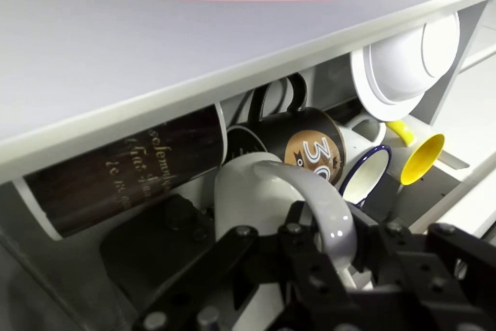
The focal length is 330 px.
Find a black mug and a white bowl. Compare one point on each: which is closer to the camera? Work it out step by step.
Black mug: pixel (297, 133), depth ≈ 28.3 cm
White bowl: pixel (399, 65), depth ≈ 31.9 cm
Compare the depths: 28.3 < 31.9
Closer: black mug
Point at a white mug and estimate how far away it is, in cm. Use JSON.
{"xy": [260, 183], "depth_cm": 19.1}
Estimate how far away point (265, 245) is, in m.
0.13
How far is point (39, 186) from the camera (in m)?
0.15
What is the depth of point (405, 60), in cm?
31.6
